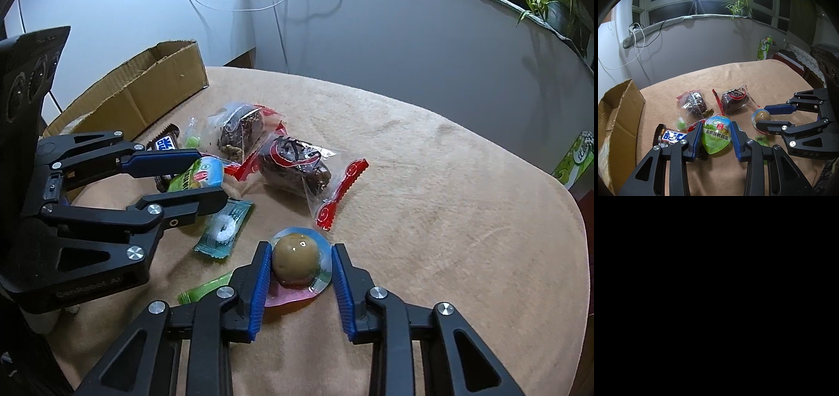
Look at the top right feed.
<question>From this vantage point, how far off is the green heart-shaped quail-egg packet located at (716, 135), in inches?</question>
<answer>about 4.2in</answer>
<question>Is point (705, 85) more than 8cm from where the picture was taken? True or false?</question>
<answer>true</answer>
